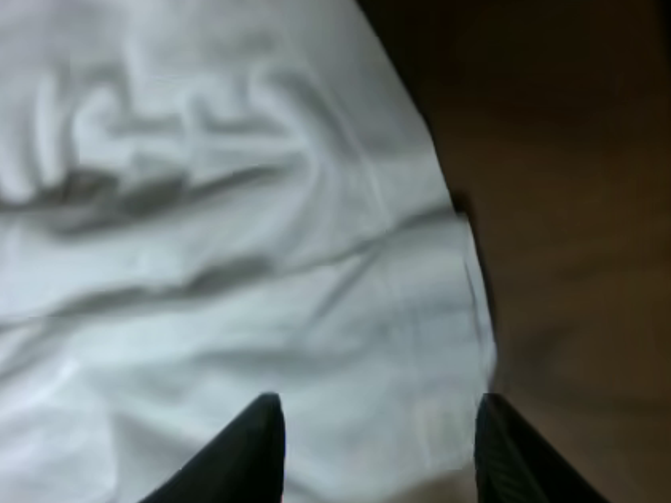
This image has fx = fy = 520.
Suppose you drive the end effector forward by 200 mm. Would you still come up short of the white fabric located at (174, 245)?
No.
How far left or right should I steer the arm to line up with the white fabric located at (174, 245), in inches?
Left by 3.0 in.
